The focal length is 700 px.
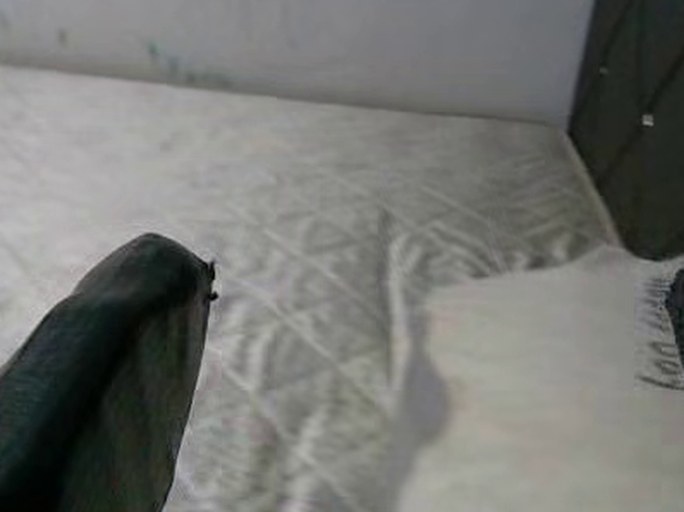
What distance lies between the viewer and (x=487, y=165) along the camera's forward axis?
1184 mm

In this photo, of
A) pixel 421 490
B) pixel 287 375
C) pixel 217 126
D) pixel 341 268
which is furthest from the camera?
pixel 217 126

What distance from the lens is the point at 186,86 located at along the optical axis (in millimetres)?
1473

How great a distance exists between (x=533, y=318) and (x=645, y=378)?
114 millimetres

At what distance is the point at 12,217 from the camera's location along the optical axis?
3.083ft

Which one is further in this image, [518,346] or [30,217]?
[30,217]

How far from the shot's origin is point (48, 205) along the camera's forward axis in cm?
97.3

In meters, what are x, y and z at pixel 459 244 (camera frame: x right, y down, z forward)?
(0.160, -0.015, 0.948)

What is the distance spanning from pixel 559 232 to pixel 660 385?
570 mm

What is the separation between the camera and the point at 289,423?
0.65 metres

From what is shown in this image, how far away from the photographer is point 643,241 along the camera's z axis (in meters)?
0.89

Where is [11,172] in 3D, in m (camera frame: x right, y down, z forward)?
(-0.480, -0.121, 1.057)

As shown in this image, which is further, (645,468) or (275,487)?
(275,487)

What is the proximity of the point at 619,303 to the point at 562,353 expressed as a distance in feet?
0.28

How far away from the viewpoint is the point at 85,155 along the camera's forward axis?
1123mm

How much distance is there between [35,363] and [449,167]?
3.716ft

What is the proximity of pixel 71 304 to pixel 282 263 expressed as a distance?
808 mm

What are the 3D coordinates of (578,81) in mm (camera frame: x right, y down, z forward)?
(449, -331, 1307)

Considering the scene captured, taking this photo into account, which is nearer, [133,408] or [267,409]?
[133,408]

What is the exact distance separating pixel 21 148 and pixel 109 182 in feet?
0.65

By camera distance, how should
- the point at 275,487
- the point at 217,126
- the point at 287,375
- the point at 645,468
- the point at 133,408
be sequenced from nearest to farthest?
the point at 133,408 → the point at 645,468 → the point at 275,487 → the point at 287,375 → the point at 217,126

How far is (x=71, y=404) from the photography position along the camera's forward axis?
6.3cm

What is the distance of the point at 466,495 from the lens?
41.3 centimetres
